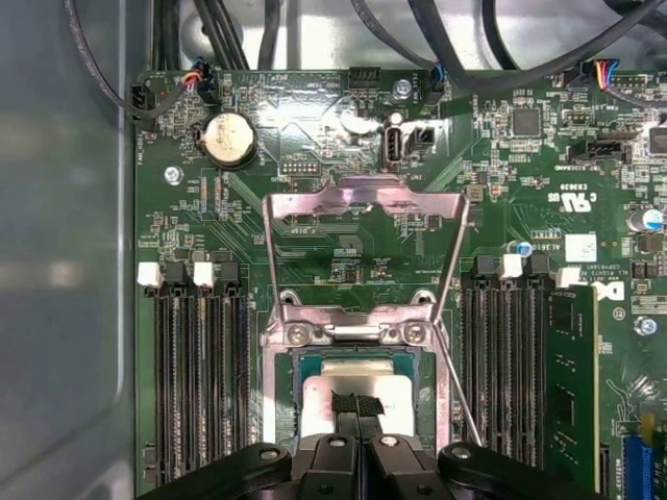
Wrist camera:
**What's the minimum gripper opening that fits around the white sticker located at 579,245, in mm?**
13 mm

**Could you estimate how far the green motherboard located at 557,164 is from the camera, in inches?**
7 in

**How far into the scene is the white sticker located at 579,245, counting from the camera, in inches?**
7 in

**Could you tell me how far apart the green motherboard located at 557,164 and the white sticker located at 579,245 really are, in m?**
0.04 m

